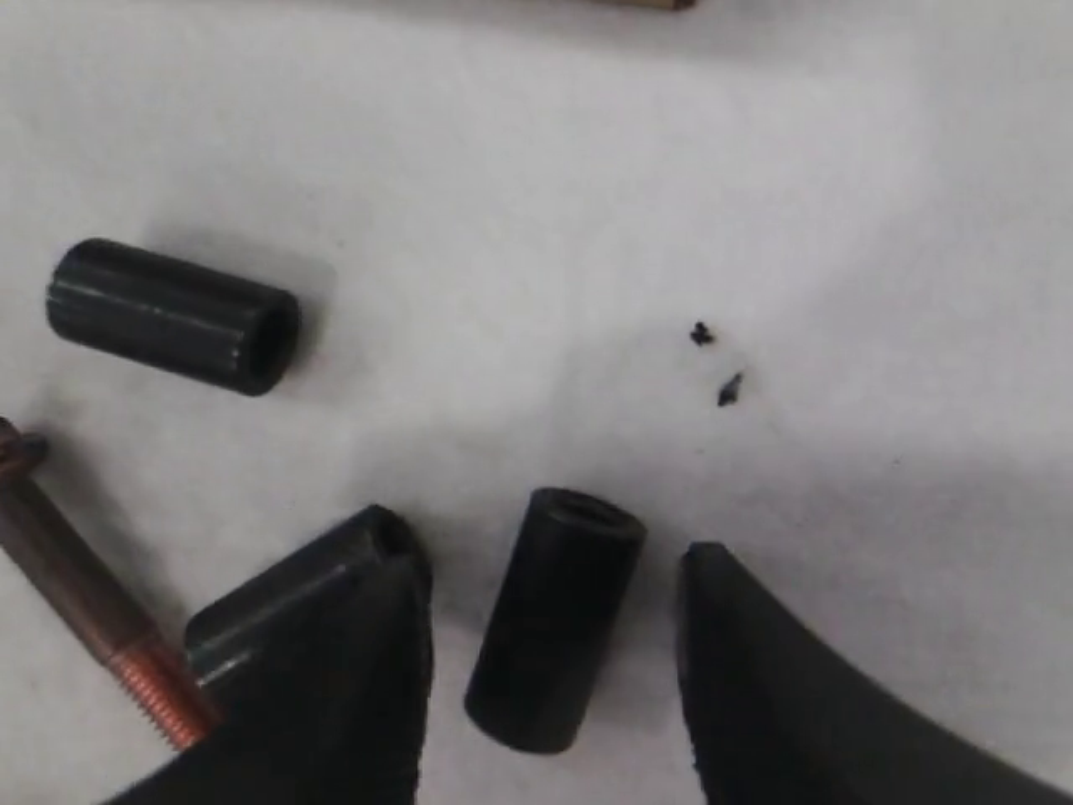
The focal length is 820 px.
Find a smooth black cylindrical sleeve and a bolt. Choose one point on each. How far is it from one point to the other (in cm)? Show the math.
Smooth black cylindrical sleeve: pixel (180, 317), depth ≈ 12.3 cm
Bolt: pixel (61, 566), depth ≈ 13.4 cm
Difference in the image plane ≈ 4.6 cm
Depth difference = 13.4 − 12.3 = 1.1 cm
Straight-line distance = √(difference in the image plane² + depth difference²) = √(4.6² + 1.1²) = 4.7 cm
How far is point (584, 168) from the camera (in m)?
0.128
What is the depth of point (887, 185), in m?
0.121
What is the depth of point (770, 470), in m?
0.125
